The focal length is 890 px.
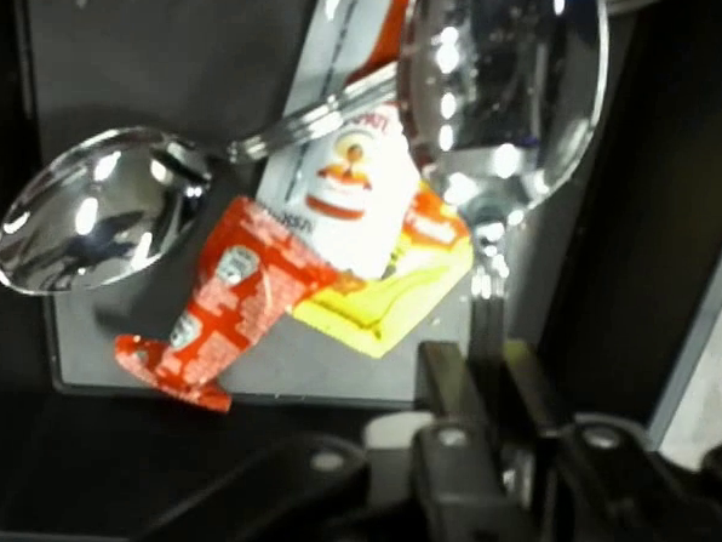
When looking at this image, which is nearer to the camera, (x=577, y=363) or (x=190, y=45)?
(x=190, y=45)

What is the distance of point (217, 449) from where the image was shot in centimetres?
24.4

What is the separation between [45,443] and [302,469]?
5.75 inches

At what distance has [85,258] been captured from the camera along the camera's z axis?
0.657 feet

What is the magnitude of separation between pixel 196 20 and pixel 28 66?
0.041 meters

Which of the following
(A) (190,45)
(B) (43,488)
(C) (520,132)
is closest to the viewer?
(C) (520,132)

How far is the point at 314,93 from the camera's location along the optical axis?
20.2cm

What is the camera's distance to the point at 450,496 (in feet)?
0.348

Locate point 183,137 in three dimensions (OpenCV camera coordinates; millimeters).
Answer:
(-42, -32, 210)

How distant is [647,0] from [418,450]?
120 mm

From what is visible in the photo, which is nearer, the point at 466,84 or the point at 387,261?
the point at 466,84

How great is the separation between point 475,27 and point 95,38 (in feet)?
0.279

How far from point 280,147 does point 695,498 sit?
12.8 cm

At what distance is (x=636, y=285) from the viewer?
0.213 metres

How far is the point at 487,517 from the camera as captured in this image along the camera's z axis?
10.0 cm

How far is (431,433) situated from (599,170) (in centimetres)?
11.6

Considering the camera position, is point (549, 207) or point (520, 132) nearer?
point (520, 132)

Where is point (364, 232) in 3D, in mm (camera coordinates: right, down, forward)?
(1, -9, 217)

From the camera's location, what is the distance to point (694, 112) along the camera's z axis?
0.192 meters

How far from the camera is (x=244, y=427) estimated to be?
251mm

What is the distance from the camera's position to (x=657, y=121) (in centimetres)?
20.2

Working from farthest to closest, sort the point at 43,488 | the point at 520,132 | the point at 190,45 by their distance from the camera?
the point at 43,488 > the point at 190,45 > the point at 520,132

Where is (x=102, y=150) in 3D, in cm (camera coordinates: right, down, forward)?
(-5.7, -2.6, 19.4)
